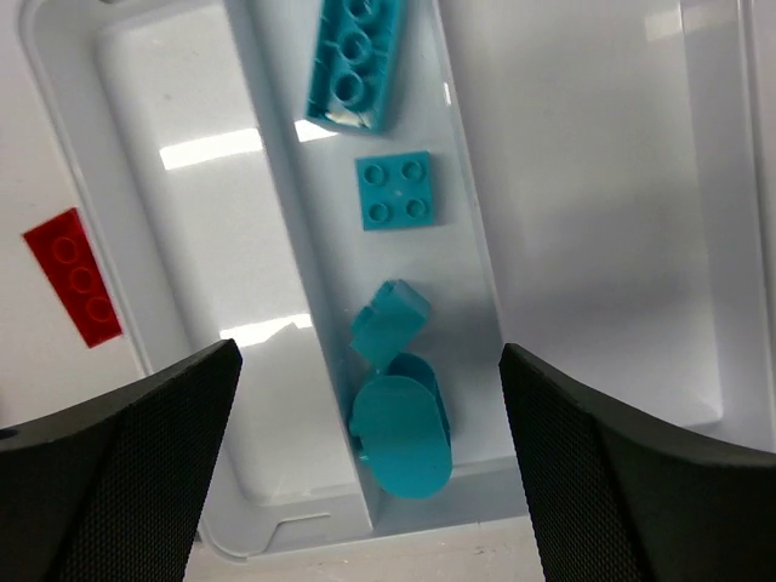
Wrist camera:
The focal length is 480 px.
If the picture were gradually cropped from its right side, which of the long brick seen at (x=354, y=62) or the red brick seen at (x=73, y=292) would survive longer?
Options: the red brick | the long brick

the red brick

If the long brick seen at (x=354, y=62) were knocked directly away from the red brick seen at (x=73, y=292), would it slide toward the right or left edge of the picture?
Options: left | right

right

